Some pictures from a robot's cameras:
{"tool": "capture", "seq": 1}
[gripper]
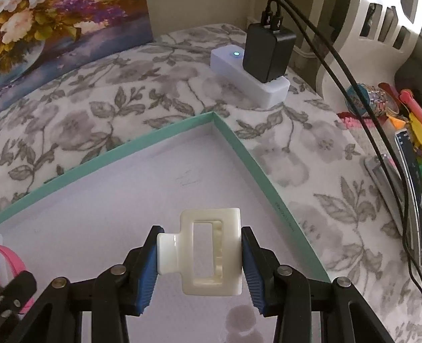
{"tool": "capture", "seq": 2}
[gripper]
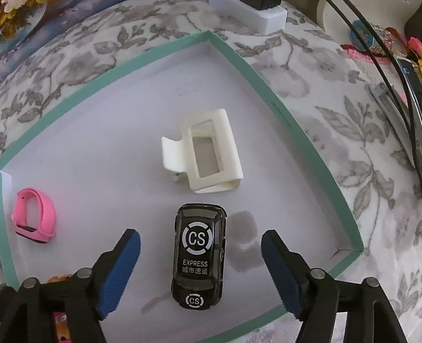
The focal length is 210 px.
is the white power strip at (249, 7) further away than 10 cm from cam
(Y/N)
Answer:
Y.
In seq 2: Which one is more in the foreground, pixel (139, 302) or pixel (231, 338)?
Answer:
pixel (231, 338)
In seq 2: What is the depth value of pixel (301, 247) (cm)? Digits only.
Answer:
13.5
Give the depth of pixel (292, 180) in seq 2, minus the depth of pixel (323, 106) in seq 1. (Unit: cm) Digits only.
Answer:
-10.6
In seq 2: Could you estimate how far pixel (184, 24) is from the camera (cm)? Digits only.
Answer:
21.9
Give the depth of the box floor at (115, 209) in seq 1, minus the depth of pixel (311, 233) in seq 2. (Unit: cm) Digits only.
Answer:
3.0
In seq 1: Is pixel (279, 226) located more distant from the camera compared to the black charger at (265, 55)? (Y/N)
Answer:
N.
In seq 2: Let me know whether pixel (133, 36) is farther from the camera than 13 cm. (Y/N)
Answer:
Y.
